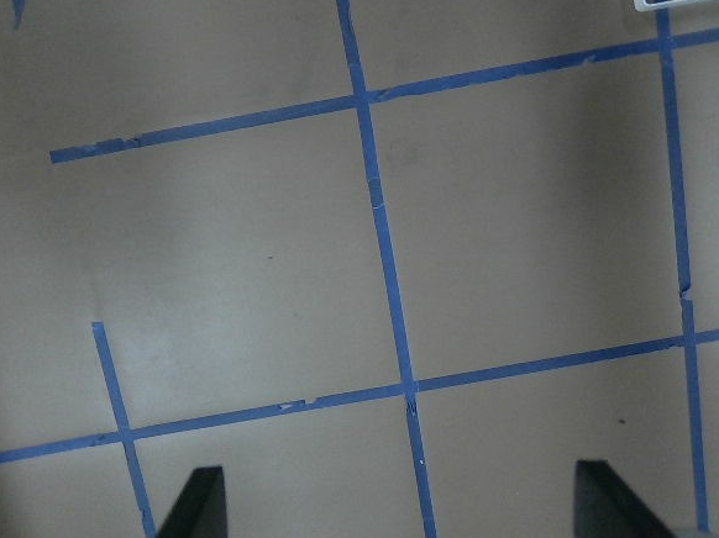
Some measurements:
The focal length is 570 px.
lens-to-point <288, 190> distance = 45.7 centimetres
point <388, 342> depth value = 47.9 centimetres
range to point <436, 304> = 47.4 centimetres
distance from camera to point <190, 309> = 47.3 centimetres
